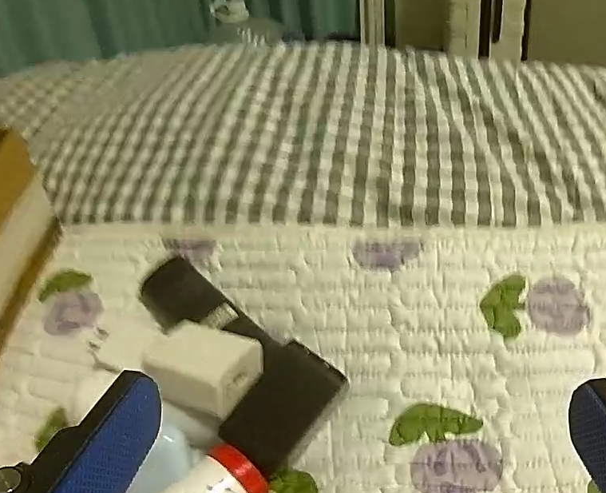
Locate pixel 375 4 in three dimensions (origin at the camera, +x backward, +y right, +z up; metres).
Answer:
(-1.957, 0.295, 1.058)

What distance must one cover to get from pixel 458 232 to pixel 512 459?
15.6 centimetres

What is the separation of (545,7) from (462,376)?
1.609 meters

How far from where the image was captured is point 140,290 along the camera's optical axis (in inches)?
13.27

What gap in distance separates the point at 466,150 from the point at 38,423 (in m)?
0.370

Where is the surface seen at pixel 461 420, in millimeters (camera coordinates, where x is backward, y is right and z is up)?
(-248, 85, -96)

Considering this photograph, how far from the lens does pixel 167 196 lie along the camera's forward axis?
38.2 cm

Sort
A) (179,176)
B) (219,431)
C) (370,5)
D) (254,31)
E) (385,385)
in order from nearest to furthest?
(219,431) → (385,385) → (179,176) → (254,31) → (370,5)

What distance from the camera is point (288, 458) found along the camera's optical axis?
228 mm

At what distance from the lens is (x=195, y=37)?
212.8 cm

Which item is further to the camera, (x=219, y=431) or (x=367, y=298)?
(x=367, y=298)

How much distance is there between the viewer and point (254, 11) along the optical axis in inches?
84.90

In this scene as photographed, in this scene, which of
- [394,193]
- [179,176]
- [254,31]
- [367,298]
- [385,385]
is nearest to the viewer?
[385,385]

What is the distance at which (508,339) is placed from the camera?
10.72 inches

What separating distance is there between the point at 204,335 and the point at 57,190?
0.798 feet

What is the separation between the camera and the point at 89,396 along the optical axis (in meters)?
0.254

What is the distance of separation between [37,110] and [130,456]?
53.9 centimetres

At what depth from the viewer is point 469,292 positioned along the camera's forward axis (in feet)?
0.967

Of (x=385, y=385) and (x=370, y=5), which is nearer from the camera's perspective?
(x=385, y=385)

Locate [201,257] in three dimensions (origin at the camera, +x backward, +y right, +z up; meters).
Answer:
(-0.351, -0.073, -0.008)

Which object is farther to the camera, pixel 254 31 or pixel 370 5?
pixel 370 5

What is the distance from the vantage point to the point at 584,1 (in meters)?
1.333

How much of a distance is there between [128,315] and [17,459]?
133 millimetres
